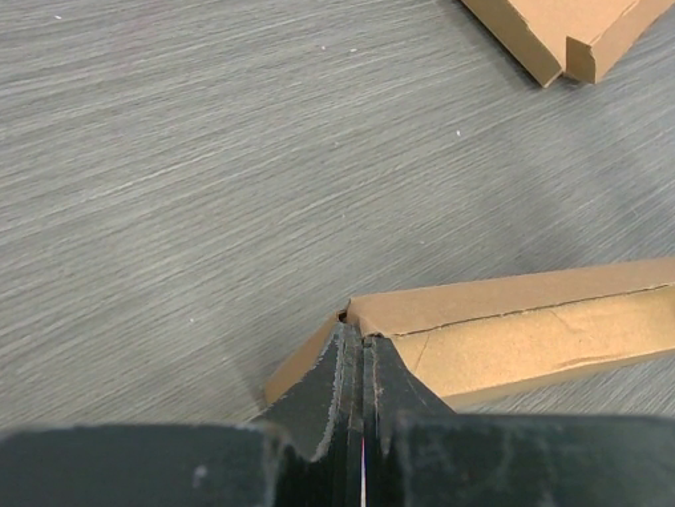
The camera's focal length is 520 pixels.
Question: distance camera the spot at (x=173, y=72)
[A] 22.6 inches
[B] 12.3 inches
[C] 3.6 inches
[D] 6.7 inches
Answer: [B]

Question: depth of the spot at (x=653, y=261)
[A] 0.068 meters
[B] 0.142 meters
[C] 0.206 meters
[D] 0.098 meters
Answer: [C]

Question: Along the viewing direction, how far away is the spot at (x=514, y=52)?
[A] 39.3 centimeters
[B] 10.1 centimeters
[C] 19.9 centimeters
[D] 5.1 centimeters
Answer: [A]

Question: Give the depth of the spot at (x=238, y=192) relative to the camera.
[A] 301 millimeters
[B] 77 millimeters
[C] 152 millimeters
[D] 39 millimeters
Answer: [A]

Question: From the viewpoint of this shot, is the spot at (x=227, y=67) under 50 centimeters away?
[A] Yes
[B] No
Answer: [A]

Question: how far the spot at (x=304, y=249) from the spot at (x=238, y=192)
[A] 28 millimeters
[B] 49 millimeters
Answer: [B]

